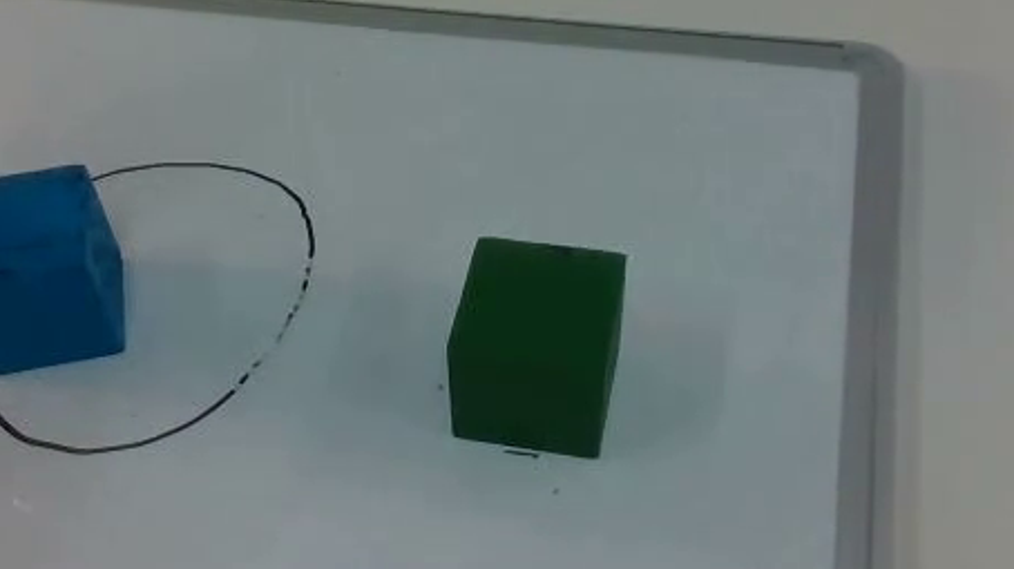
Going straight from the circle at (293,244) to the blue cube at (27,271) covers 11 centimeters.
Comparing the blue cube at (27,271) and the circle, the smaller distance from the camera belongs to the blue cube.
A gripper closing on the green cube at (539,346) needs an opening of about 5 centimeters.
